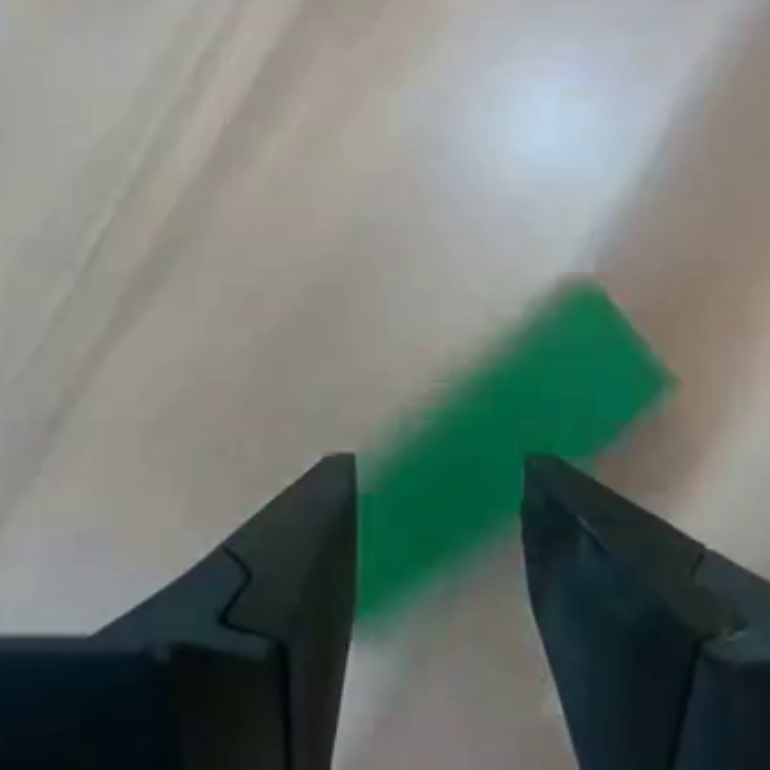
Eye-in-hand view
The approach-axis offset between the TCP and the green bar @ [561, 402] is 1.3 in.
With respect to the gripper tips, the lateral displacement of the green bar @ [561, 402] is 1.0 in right.
